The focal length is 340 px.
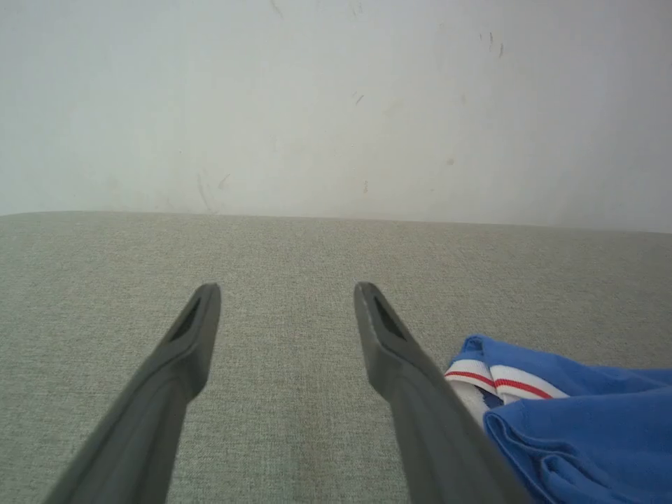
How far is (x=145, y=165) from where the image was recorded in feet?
1.685

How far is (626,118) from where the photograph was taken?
1.763 ft

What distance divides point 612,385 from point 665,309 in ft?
0.504

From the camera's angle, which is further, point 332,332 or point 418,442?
point 332,332

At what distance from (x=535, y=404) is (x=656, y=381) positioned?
0.105m

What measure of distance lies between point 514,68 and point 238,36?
0.373 meters

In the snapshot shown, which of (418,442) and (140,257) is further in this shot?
(140,257)

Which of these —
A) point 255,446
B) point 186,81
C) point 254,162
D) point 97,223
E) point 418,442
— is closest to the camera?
point 418,442

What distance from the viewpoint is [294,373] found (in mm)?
218

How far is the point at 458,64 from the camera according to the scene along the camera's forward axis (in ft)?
1.557

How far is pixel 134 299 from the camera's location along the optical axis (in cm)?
26.4

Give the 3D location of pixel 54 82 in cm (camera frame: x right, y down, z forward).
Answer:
(-39.6, -24.0, 43.7)

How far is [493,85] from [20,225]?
2.091 ft

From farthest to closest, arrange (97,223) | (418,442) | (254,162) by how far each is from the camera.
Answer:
1. (254,162)
2. (97,223)
3. (418,442)

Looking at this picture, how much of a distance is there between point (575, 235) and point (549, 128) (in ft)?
0.652

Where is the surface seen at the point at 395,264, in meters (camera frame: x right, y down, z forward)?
(0.055, 0.012, 0.339)

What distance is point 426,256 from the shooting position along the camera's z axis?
35.7 cm

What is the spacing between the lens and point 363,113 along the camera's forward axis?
0.499 metres

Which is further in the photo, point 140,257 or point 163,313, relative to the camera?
point 140,257

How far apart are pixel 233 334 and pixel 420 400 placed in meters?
0.195

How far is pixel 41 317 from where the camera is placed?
0.785 feet

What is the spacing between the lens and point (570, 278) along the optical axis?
34.3cm

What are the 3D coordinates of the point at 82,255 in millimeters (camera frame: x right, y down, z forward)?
(-249, 4, 317)
